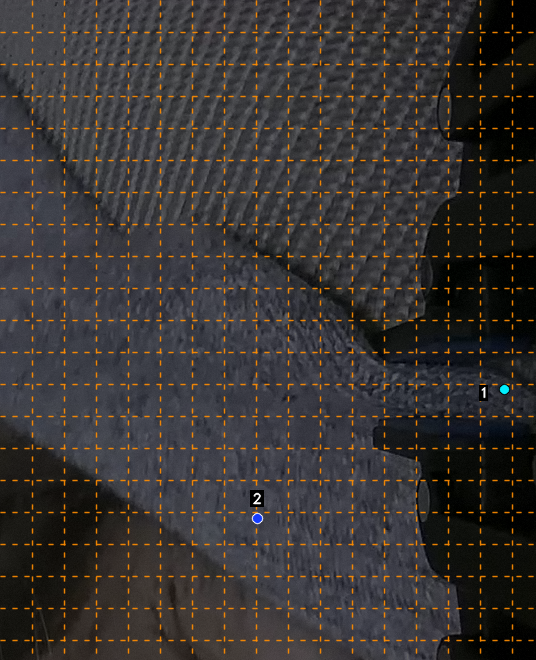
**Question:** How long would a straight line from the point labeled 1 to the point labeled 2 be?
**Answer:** 62 millimetres

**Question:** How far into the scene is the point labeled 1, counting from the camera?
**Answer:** 147 millimetres

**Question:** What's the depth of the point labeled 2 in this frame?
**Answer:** 167 millimetres

